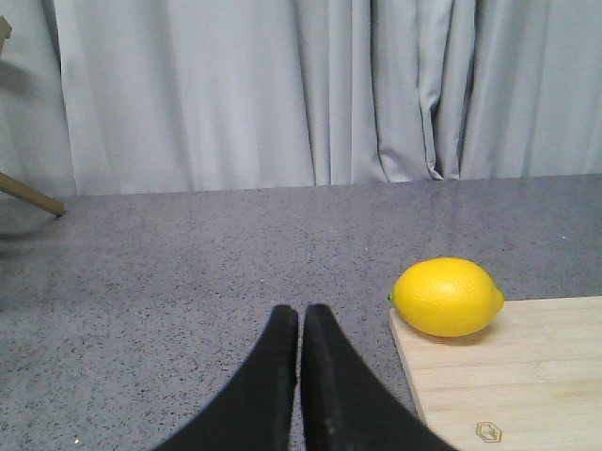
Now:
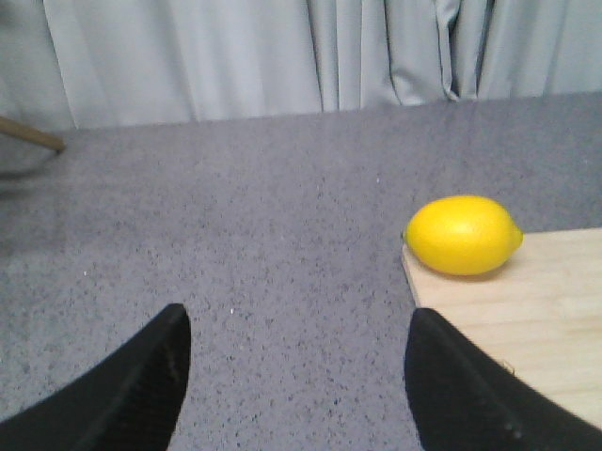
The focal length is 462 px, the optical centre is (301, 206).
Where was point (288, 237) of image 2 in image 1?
[278, 300]
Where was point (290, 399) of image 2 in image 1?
out of view
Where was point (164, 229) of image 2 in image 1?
[156, 290]
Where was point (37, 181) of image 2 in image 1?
[34, 243]
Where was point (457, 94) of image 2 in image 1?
[441, 173]
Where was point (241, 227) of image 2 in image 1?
[232, 290]
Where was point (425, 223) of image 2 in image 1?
[411, 282]
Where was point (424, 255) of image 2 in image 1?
[410, 316]
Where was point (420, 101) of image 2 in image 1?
[407, 178]
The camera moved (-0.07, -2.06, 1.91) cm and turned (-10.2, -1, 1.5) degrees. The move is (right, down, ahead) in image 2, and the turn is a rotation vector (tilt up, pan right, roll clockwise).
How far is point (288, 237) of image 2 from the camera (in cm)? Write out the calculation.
Same point in image 1: (278, 300)
Lens distortion: small
Without the rotation = (278, 300) rotated by (10.2, 1, -1.5) degrees = (288, 217)
Parallax in y = 217 - 237 = -20 px
Pixels from centre = 217 - 206 = 11 px
Depth = (focal length * move down - pixels from centre * move ahead) / parallax = (462 * (-2.06) - 11 * 1.91) / (-20) = (-951.72 - 21.01) / (-20) = -972.73 / (-20) = 48.6 cm
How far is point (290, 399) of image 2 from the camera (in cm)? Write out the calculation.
Same point in image 1: out of view, so can't triangulate
Depth: about 34.2 cm
